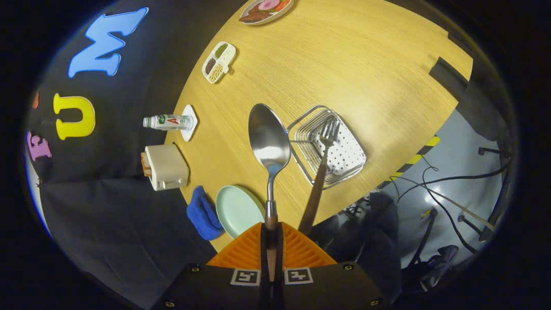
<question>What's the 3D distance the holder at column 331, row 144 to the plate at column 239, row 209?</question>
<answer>31.4 cm.</answer>
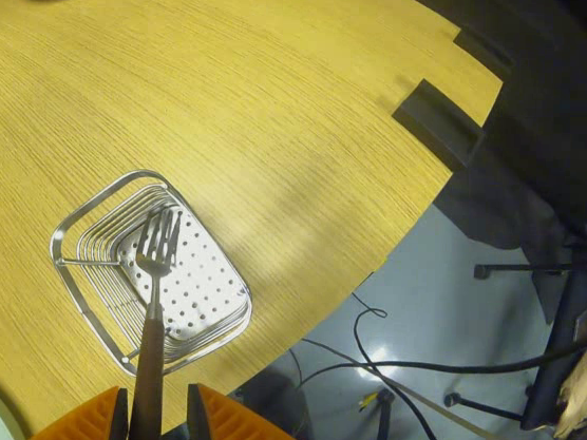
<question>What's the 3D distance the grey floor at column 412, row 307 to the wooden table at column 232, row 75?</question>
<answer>87.2 cm.</answer>
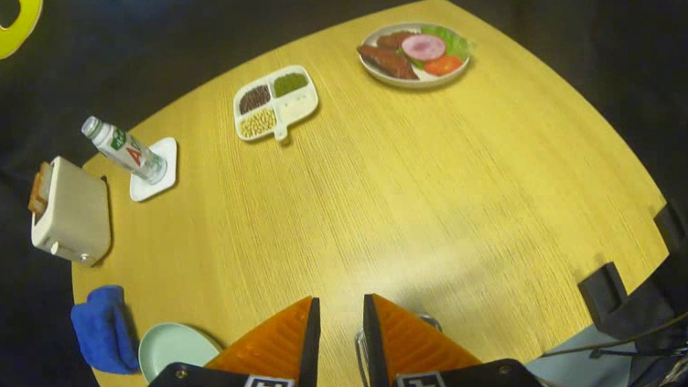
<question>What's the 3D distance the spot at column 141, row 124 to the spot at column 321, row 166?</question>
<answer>59.9 cm.</answer>
